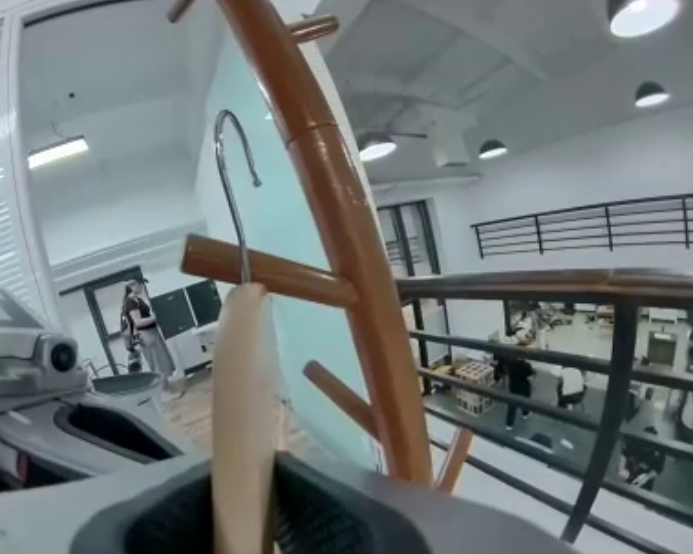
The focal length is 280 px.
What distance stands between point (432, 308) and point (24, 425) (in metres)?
5.97

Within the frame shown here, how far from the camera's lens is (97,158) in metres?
2.49

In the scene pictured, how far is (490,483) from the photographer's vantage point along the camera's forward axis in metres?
1.03

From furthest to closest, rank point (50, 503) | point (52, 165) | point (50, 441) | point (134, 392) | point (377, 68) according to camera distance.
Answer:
1. point (377, 68)
2. point (52, 165)
3. point (134, 392)
4. point (50, 441)
5. point (50, 503)

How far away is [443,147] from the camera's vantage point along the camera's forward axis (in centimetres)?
388.1

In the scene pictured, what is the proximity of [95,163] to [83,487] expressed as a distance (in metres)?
4.29

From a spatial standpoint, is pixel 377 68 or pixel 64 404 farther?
pixel 377 68

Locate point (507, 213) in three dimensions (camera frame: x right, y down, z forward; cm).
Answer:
(339.7, -135.9, 578.1)

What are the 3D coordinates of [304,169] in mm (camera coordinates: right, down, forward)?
(-21, -59, 147)

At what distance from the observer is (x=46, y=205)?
2.16m

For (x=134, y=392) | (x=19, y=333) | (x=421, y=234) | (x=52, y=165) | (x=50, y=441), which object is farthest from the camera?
(x=421, y=234)

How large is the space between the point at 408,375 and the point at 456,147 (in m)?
4.58

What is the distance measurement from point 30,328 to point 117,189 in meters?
4.00

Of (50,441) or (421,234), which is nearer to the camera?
(50,441)

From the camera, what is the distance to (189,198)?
10.781 feet

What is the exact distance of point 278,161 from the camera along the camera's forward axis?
1.16 metres

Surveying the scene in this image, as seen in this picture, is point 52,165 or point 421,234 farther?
point 421,234

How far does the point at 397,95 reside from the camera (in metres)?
4.16

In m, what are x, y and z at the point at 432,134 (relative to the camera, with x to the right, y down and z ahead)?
(1.289, -2.016, 3.916)

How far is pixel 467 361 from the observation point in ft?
18.65

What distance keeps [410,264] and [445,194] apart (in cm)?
181.1

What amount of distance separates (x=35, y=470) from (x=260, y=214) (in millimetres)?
1551

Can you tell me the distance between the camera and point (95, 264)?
255.8 cm
